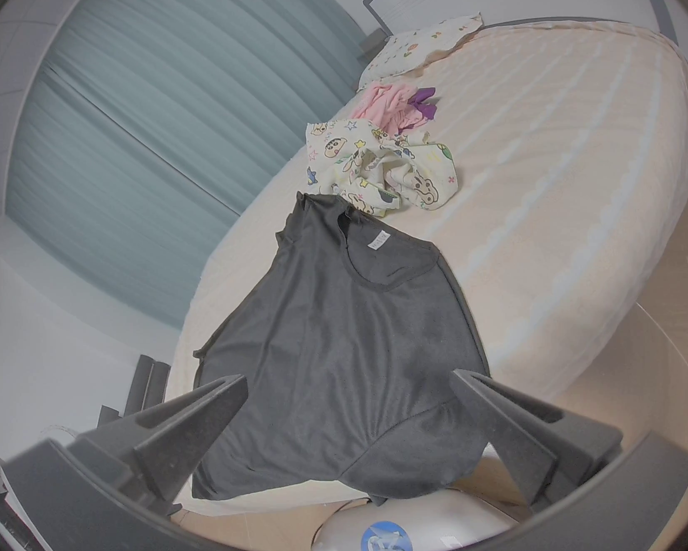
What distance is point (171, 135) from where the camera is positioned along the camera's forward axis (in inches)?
43.53

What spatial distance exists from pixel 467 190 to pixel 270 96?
1.616 meters

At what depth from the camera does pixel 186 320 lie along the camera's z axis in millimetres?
959

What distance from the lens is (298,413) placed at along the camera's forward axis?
0.778ft

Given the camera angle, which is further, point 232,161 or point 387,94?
point 232,161

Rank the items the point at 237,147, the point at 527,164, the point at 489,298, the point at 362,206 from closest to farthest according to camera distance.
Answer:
1. the point at 489,298
2. the point at 527,164
3. the point at 362,206
4. the point at 237,147

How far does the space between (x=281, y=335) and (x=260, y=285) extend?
18.1 centimetres

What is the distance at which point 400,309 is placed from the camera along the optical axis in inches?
8.80

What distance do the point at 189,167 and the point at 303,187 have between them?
50.87 inches

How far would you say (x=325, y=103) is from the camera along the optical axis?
51.85 inches

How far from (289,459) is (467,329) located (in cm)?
25.0

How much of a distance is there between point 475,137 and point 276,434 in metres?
0.521

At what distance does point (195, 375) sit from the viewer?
537 mm

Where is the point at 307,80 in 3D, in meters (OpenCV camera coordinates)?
(-0.259, -1.369, 1.180)

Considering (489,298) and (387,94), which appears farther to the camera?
(387,94)

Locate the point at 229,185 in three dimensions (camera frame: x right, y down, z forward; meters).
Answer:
(-0.886, -0.690, 1.473)

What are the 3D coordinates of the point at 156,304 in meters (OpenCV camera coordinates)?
(-2.016, 0.329, 1.869)

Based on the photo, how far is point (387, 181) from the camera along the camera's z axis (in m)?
0.298

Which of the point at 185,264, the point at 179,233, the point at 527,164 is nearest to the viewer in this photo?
the point at 527,164

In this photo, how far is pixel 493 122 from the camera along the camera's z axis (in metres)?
0.257

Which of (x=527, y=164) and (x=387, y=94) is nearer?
(x=527, y=164)

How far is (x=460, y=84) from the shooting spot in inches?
14.68

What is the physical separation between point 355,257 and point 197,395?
0.273 meters
